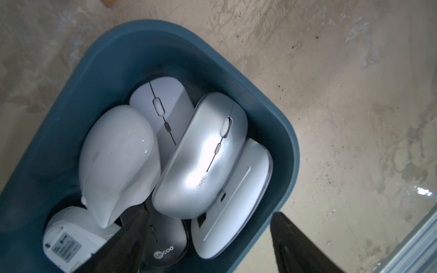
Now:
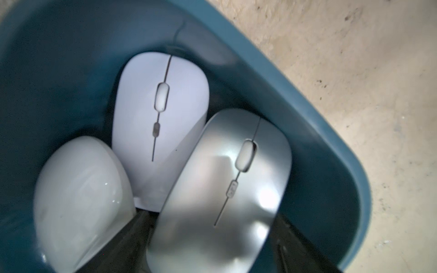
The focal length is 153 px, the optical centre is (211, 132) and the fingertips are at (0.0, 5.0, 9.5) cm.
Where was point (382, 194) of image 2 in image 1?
[327, 171]
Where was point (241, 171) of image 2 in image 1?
[223, 137]
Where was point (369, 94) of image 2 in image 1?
[311, 96]
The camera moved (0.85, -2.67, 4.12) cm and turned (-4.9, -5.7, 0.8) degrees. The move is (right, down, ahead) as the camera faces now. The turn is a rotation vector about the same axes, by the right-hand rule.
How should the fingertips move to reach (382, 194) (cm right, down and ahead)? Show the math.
Same point in image 1: (327, 171)
Lens distortion: small
Without the rotation = (327, 171) rotated by (4.9, 5.7, -0.8) degrees = (351, 158)
Shift in y = 158 - 194 = -36 px
Pixels from centre = 158 - 132 = 26 px
Depth = (focal length * move down - pixels from centre * move ahead) / shift = (153 * (-2.67) - 26 * 4.12) / (-36) = (-408.51 - 107.12) / (-36) = -515.63 / (-36) = 14.3 cm
Right of the camera: about 16.0 cm
Down from the camera: about 5.4 cm
Offset = (right, down, depth) - fingertips = (16.0, 5.4, 14.3) - (0.0, 5.0, 9.5) = (16.0, 0.4, 4.8) cm
Is that point where the fingertips would close? no
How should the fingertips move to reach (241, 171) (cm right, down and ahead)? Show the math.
Same point in image 1: (223, 137)
Lens distortion: small
Without the rotation = (223, 137) rotated by (4.9, 5.7, -0.8) degrees = (238, 124)
Shift in y = 124 - 171 = -47 px
Pixels from centre = 124 - 132 = -8 px
Depth = (focal length * move down - pixels from centre * move ahead) / shift = (153 * (-2.67) - (-8) * 4.12) / (-47) = (-408.51 - (-32.96)) / (-47) = -375.55 / (-47) = 8.0 cm
Right of the camera = (x - centre x) * depth / focal length = (241 - 211) * 8.0 / 153 = 1.6 cm
Down from the camera = (y - centre y) * depth / focal length = (171 - 132) * 8.0 / 153 = 2.0 cm
Offset = (right, down, depth) - fingertips = (1.6, 2.0, 8.0) - (0.0, 5.0, 9.5) = (1.6, -3.0, -1.5) cm
Is that point where the fingertips would close? no
